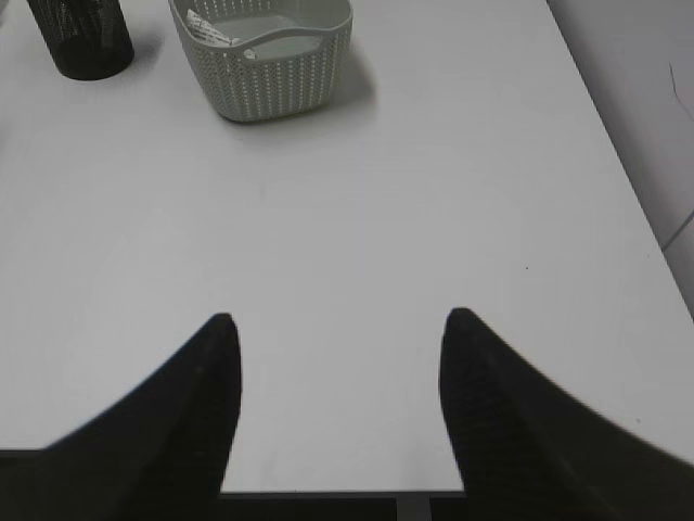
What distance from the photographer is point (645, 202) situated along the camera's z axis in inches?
18.43

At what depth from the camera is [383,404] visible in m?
0.34

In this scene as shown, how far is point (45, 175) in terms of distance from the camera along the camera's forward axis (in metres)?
0.45

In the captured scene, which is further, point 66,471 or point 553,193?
point 553,193

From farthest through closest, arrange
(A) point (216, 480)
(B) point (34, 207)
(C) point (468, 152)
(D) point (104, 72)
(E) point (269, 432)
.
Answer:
(D) point (104, 72) → (C) point (468, 152) → (B) point (34, 207) → (E) point (269, 432) → (A) point (216, 480)

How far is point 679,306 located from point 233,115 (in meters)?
0.39

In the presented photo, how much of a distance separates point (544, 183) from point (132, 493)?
1.477ft

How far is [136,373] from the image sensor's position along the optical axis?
1.138ft

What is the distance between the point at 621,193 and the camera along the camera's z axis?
0.46 metres

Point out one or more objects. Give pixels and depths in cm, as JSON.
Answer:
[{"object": "pen holder", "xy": [81, 38], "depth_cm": 50.4}, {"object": "basket", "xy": [284, 68], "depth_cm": 44.7}]

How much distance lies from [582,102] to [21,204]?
0.51 m

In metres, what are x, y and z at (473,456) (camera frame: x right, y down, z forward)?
(0.023, 0.040, 0.100)

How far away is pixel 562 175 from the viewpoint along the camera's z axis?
467 mm

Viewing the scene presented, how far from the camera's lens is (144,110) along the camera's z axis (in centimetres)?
50.5

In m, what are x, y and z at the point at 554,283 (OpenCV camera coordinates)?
(0.153, 0.032, 0.398)

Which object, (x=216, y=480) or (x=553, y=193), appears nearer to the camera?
(x=216, y=480)

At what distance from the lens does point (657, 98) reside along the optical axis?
1.475 ft

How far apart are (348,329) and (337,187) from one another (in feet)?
0.45
